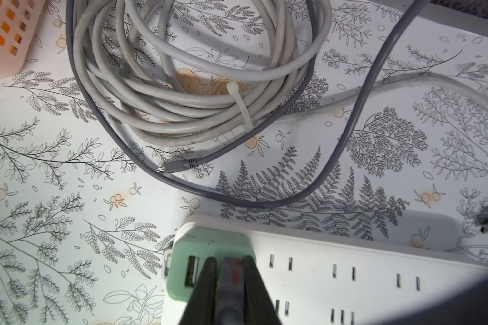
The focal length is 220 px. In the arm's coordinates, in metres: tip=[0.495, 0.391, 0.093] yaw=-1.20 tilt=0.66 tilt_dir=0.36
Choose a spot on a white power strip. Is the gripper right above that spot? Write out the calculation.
White power strip: pixel (340, 284)
Where the gripper would land: (227, 269)
Error right in the picture ≈ 0.075 m
Error up in the picture ≈ -0.024 m
Picture right, in the arm's axes = (cos(yaw), sin(yaw)) = (cos(-1.20), sin(-1.20)) = (0.362, -0.932)
Picture up, in the arm's axes = (-sin(yaw), cos(yaw)) = (0.932, 0.362)
Move = error right × picture right + error up × picture up = 0.075 × (0.362, -0.932) + (-0.024) × (0.932, 0.362) = (0.005, -0.079) m
Goal = tip + move = (0.495, 0.391) + (0.005, -0.079) = (0.500, 0.312) m
Length of the move = √(0.005² + (-0.079)²) = 0.079 m
Lined up (within 0.02 m)? 0.079 ≥ 0.02, so no
